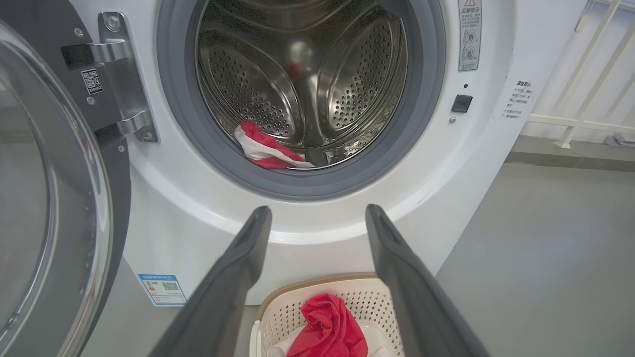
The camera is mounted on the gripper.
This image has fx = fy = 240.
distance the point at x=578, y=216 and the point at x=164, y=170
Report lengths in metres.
approximately 1.440 metres
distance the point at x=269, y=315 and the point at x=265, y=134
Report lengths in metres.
approximately 0.317 metres
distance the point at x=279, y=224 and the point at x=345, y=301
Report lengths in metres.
approximately 0.234 metres
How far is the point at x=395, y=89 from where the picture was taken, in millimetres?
approximately 342 millimetres
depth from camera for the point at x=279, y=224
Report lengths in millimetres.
approximately 413 millimetres
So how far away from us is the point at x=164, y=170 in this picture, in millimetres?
approximately 339 millimetres
